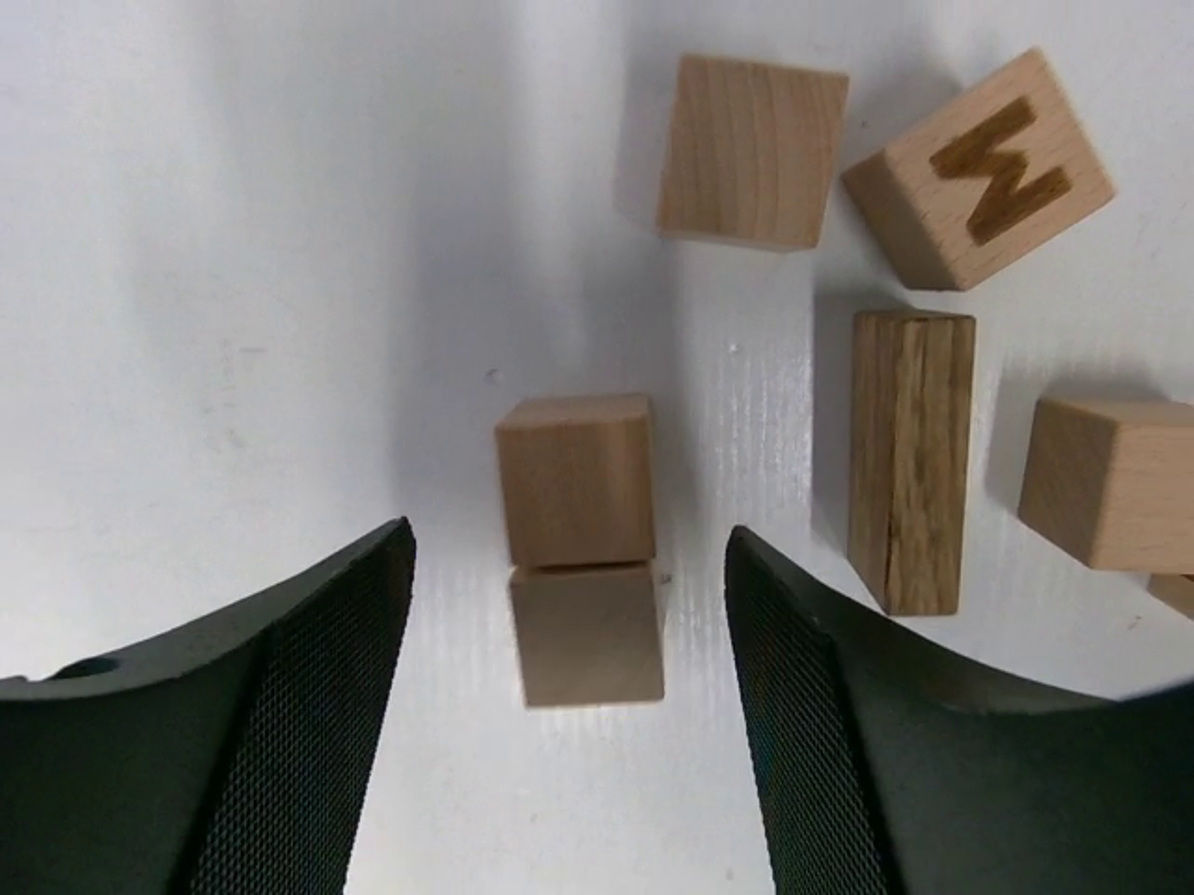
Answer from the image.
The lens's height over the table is 16.7 cm.
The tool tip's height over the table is 2.7 cm.
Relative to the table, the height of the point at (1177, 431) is 3.0 cm.
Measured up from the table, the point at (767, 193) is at 2.9 cm.
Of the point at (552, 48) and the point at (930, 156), the point at (930, 156) is higher.
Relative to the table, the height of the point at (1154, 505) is 3.0 cm.
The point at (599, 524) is 3.1 cm above the table.
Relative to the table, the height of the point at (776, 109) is 2.9 cm.
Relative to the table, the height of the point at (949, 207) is 2.9 cm.
